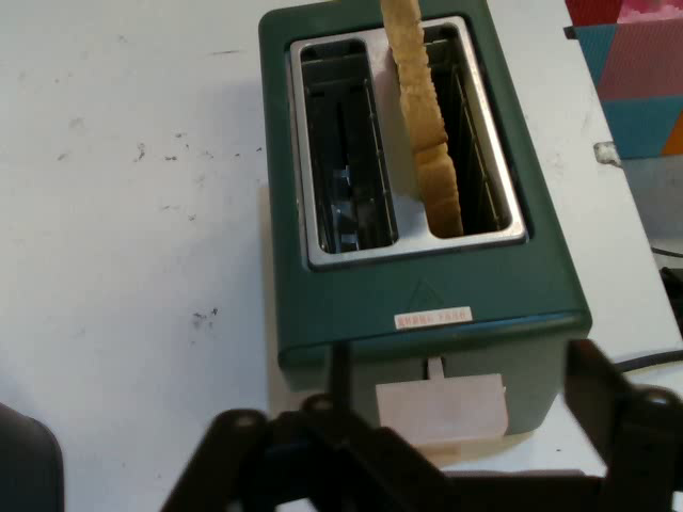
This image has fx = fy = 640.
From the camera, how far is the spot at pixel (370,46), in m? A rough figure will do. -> 0.34 m
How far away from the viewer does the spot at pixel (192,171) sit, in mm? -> 521 mm
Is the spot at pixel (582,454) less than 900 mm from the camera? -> yes
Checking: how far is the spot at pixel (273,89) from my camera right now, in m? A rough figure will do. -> 0.34 m
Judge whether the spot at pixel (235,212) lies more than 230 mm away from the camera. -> yes
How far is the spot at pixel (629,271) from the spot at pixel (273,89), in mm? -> 268 mm
